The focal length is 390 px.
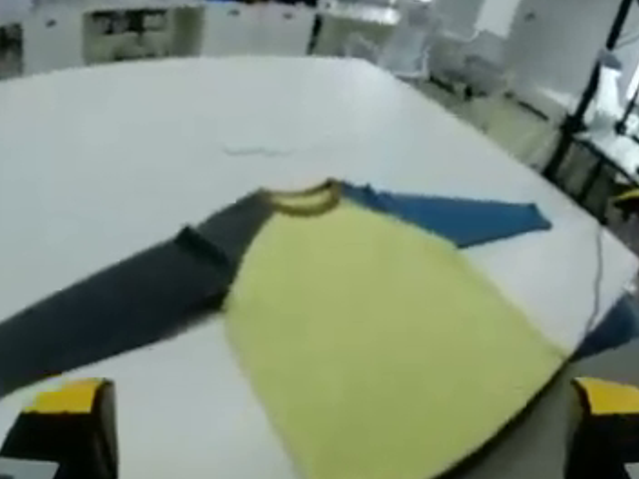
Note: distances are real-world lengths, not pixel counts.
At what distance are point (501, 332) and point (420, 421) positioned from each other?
0.182 metres

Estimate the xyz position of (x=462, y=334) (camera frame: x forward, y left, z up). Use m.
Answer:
(0.435, -0.171, -0.117)

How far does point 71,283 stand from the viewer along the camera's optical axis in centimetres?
37.9

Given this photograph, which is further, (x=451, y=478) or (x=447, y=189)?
(x=447, y=189)

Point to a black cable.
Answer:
[598,278]

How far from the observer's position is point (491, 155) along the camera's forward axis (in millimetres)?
898

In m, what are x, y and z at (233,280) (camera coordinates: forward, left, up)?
(0.436, 0.099, -0.047)

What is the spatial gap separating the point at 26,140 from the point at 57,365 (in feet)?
1.691

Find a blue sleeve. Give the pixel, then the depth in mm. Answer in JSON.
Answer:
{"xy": [460, 215], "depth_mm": 641}

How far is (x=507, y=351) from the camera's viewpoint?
42.3cm

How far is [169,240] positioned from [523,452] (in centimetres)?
48.4

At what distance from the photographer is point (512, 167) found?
2.849 feet

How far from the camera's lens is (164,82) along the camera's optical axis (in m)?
0.867

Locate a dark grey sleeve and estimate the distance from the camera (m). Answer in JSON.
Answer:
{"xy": [106, 314], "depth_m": 0.362}

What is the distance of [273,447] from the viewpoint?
0.301 metres

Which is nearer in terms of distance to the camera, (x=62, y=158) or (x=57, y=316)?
(x=57, y=316)

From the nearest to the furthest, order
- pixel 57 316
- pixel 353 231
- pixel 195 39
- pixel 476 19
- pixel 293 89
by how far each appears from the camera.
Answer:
1. pixel 57 316
2. pixel 353 231
3. pixel 293 89
4. pixel 195 39
5. pixel 476 19

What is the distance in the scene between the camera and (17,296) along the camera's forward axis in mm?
344

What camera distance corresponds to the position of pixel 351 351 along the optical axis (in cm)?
39.5

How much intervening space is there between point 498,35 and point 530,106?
1.690 metres
